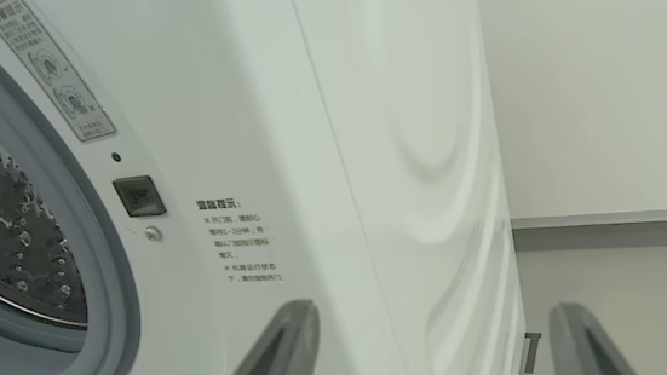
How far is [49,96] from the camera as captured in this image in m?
0.29

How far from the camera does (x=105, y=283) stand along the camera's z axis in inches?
13.51

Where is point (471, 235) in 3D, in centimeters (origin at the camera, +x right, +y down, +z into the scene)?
(12.1, 4.2, 52.2)

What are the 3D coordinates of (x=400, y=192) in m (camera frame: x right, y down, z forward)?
(0.040, 0.003, 0.368)

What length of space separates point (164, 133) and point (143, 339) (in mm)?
160

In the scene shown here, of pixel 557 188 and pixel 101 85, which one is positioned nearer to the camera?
pixel 101 85

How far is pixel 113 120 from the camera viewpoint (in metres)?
0.29

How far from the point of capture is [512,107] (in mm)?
809

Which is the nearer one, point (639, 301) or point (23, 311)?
point (23, 311)

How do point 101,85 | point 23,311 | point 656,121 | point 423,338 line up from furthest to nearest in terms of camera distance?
point 656,121 > point 23,311 > point 423,338 > point 101,85

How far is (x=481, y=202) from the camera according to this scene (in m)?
0.57

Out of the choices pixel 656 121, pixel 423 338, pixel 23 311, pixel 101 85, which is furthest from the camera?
pixel 656 121

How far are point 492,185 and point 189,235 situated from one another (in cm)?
40.7

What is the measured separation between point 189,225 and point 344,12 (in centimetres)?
13.2

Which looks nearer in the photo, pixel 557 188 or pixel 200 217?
pixel 200 217

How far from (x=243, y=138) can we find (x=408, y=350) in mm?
184

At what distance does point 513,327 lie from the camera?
27.41 inches

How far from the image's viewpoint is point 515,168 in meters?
0.85

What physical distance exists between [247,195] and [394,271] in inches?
4.84

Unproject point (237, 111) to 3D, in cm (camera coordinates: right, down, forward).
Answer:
(-3.7, -2.9, 24.4)

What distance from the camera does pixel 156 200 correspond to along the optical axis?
300 mm

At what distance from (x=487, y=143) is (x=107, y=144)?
0.41 meters

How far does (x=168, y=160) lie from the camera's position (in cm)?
26.5
